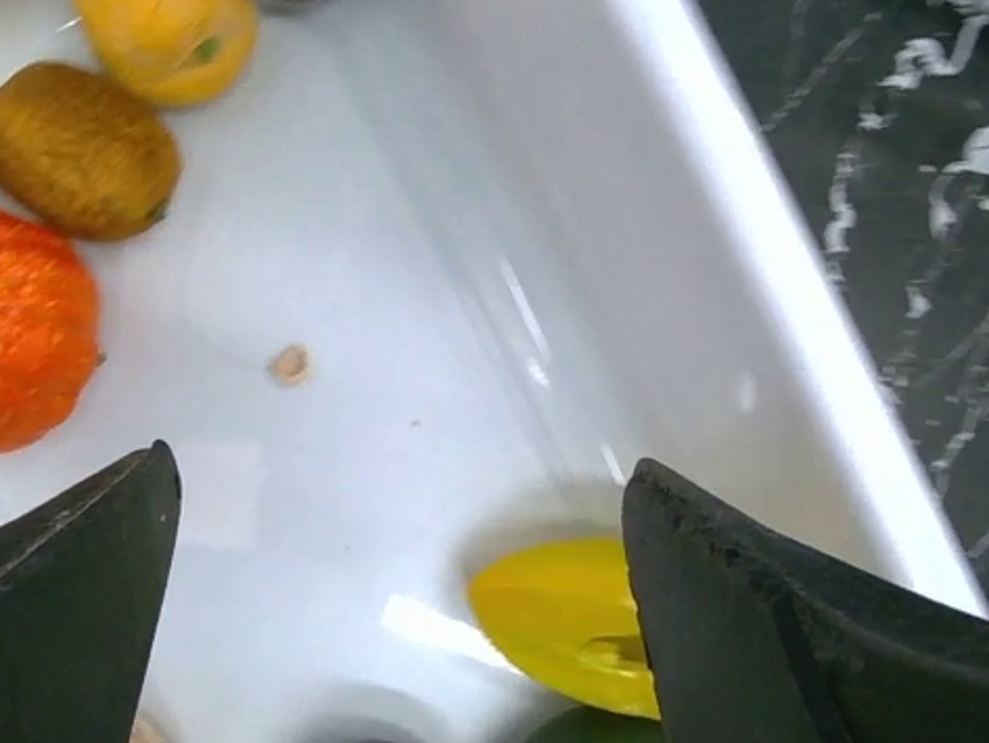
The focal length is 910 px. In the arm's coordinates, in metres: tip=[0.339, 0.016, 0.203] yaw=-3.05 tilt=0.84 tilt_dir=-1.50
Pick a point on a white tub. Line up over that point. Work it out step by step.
White tub: pixel (709, 231)
Spot straight below the gripper: (396, 397)
Error right in the image ≈ 0.070 m
Error up in the image ≈ 0.047 m
Image right, in the arm's axes = (cos(yaw), sin(yaw)) = (cos(-3.05), sin(-3.05)) = (-0.996, -0.091)
Image up, in the arm's axes = (-sin(yaw), cos(yaw)) = (0.091, -0.996)
Move = error right × image right + error up × image up = 0.070 × (-0.996, -0.091) + 0.047 × (0.091, -0.996) = (-0.065, -0.053) m
New position = tip + move = (0.339, 0.016) + (-0.065, -0.053) = (0.274, -0.037) m
Distance to move = √((-0.065)² + (-0.053)²) = 0.084 m
Lined up before moving (within 0.02 m)? 0.084 ≥ 0.02, so no
